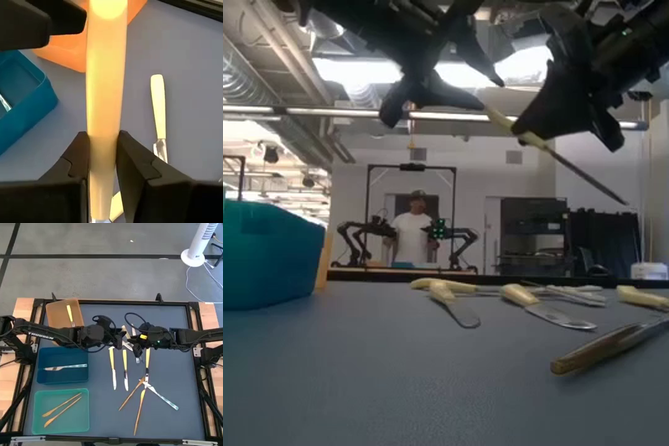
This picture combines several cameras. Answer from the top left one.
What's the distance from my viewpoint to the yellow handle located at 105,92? about 4.0 in
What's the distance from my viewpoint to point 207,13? about 15.2 in
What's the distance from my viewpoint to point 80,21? about 4.2 in
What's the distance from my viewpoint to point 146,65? about 14.2 in
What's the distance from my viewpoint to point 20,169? about 12.1 in
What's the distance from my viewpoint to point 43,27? about 2.7 in
